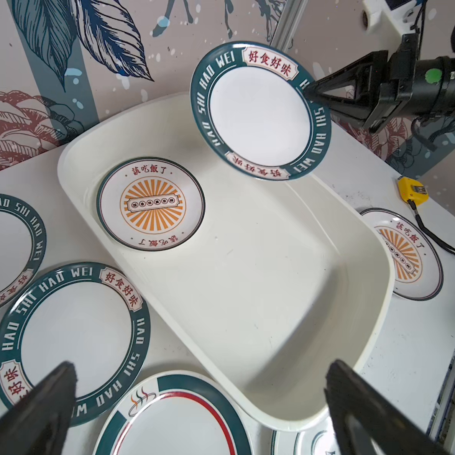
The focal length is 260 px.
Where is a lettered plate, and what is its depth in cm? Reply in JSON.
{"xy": [78, 318], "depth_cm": 34.3}
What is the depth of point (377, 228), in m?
0.527
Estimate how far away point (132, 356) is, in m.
0.329
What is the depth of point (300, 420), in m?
0.256
